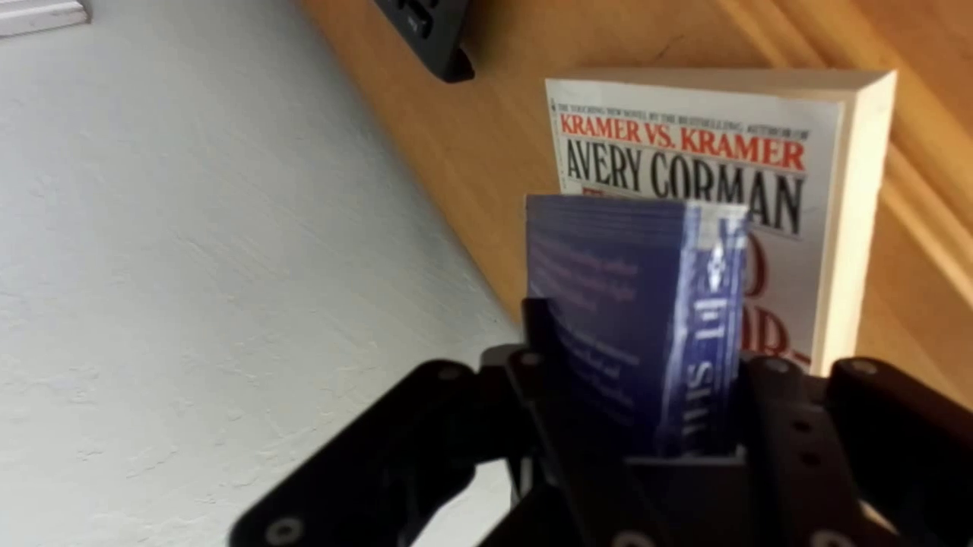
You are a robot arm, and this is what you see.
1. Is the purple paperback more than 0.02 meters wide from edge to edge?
Yep.
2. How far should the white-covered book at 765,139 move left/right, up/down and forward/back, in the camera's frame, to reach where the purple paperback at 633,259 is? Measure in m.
left by 0.040, down by 0.032, back by 0.023
